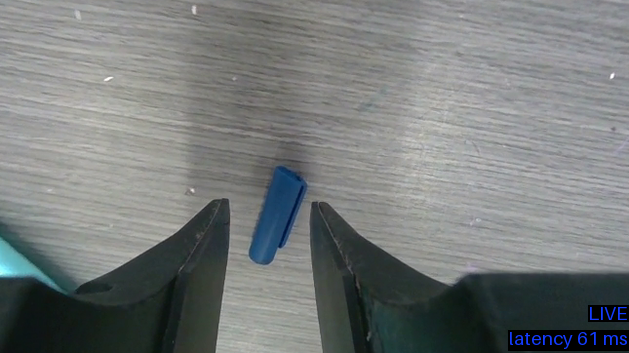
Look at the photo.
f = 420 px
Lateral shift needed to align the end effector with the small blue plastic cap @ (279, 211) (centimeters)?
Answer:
0.4 cm right
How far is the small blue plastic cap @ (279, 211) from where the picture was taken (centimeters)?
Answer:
16.9 cm
